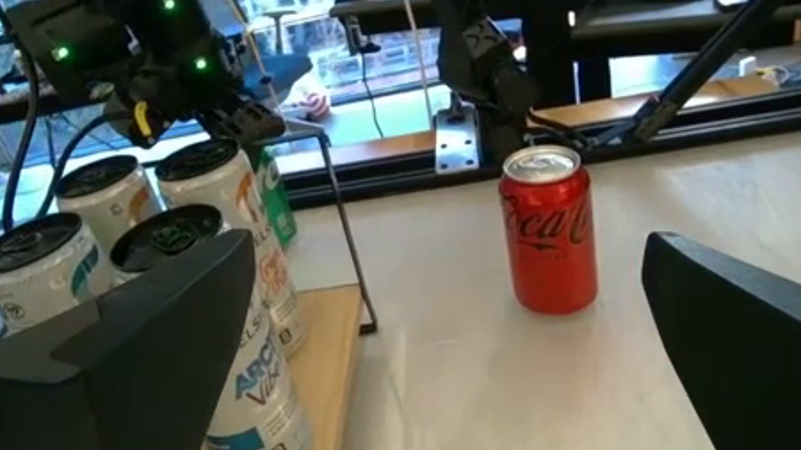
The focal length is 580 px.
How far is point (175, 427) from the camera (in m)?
0.08
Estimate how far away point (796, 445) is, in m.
0.07
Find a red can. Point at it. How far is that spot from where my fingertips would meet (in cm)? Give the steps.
Where the fingertips would meet: at (432, 262), depth ≈ 11.0 cm
Red can: at (550, 228), depth ≈ 40.5 cm
Forward = object depth − fingertip depth = 40.5 − 11.0 = 29.5 cm
Right of the fingertips ≈ 11.1 cm
Down from the fingertips ≈ 2.8 cm
Total distance = √(forward² + right² + down²) = √(29.5² + 11.1² + 2.8²) = 31.6 cm
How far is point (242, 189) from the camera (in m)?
0.34
